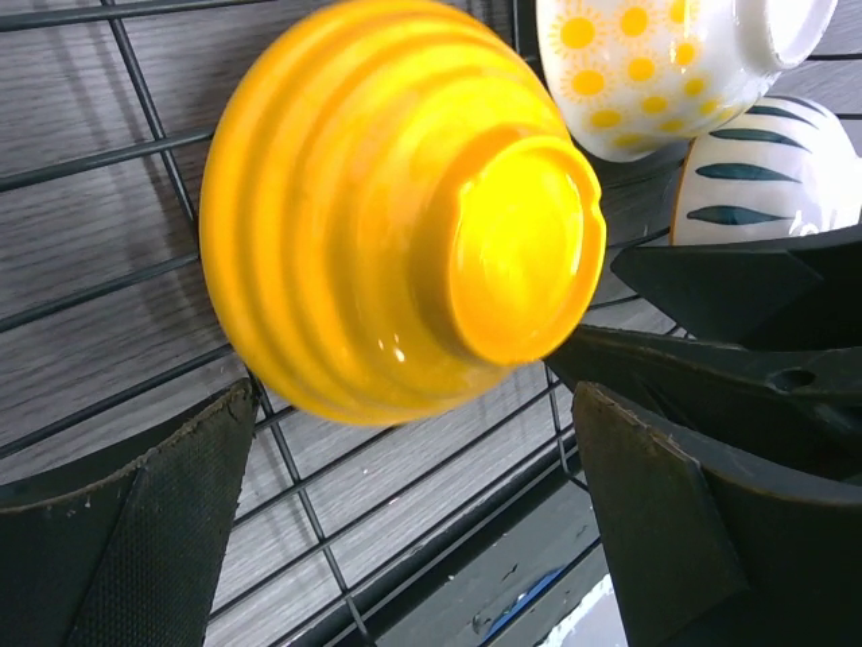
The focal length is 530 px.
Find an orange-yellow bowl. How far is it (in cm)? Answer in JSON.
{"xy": [389, 216], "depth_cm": 11.1}
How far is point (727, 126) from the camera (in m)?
0.220
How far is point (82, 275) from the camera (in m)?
0.135
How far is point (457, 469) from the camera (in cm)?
24.5
